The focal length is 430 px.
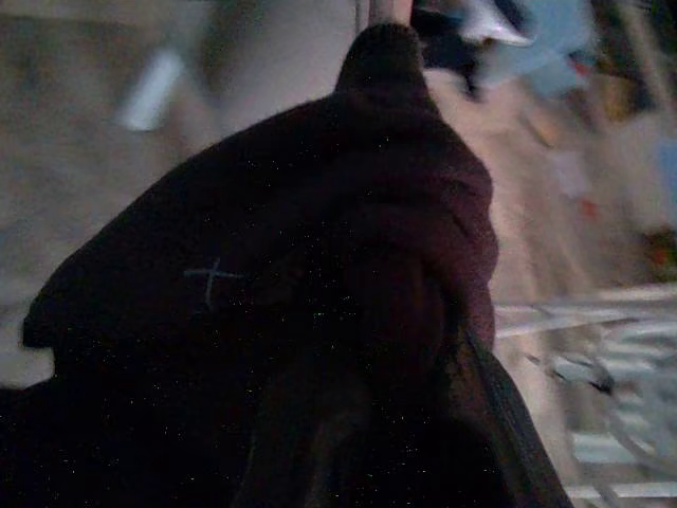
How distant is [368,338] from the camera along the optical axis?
0.200ft

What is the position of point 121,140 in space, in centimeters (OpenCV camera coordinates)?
(-42.9, -21.5, 83.9)

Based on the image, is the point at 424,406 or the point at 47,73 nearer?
the point at 424,406

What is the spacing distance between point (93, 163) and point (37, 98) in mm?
153

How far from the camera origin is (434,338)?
0.197ft

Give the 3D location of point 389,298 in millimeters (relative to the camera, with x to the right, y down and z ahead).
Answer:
(7, 7, 62)

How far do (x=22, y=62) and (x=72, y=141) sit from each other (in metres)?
0.169

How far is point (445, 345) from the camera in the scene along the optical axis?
0.060 metres

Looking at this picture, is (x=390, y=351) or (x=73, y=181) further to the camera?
(x=73, y=181)

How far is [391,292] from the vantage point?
0.202ft

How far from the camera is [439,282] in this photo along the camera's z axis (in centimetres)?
6.2

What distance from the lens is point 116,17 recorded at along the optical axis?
34.34 inches

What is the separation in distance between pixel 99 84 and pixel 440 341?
98.0cm

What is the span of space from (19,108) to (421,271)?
3.219 feet

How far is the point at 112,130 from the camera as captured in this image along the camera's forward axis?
2.745 feet

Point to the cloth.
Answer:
[316,319]

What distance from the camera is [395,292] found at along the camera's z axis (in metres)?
0.061
